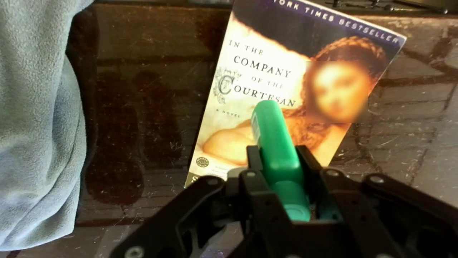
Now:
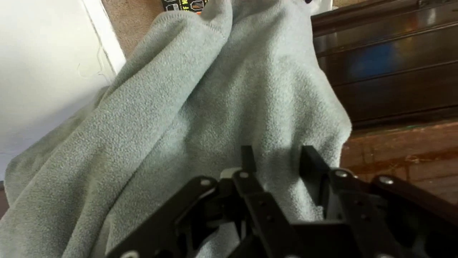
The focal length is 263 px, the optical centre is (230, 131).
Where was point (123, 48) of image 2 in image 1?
out of view
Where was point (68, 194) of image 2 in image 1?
out of view
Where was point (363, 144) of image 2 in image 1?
[104, 13]
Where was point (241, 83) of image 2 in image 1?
out of view
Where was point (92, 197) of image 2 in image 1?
out of view
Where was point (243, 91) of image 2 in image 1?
out of view
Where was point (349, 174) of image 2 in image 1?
on the gripper
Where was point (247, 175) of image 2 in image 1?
on the gripper
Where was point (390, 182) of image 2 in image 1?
on the gripper
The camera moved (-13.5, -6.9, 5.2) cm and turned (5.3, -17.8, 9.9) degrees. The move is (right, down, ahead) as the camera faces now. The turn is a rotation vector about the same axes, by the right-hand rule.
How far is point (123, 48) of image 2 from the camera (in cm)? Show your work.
Same point in image 1: out of view, so can't triangulate
Depth by eye ~ 85.3 cm
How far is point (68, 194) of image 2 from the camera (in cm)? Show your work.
Same point in image 1: out of view, so can't triangulate
Depth by eye ~ 17.2 cm
